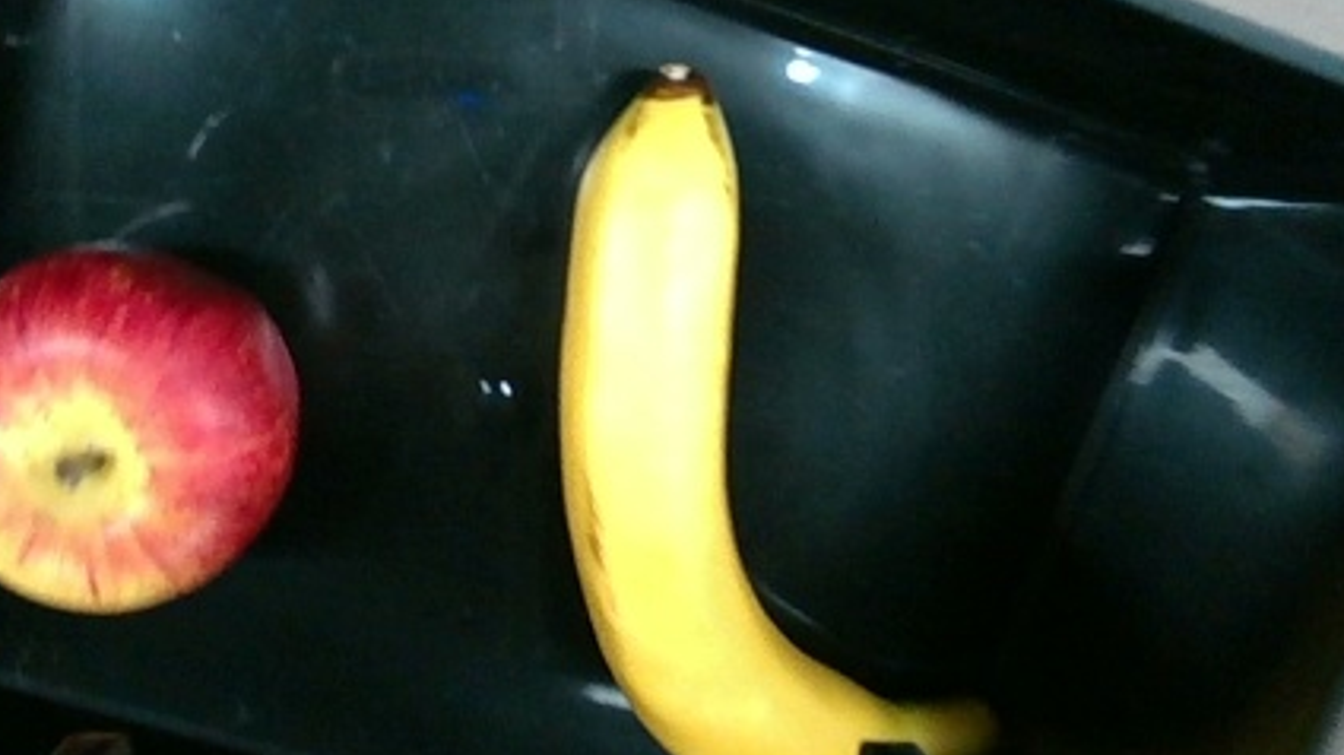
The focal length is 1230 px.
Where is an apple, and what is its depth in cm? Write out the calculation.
Location: (109, 429)
Edges: (91, 614), (124, 254)
Size in the image = √((124 − 91)² + (614 − 254)²) = 362 px
True size ≈ 7.2 cm
Depth = focal length × true size / size in the image = 1230 × 7.2 / 362 = 24.5 cm
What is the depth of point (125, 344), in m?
0.23
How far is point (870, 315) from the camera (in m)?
0.30
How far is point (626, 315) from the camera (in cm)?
26.2
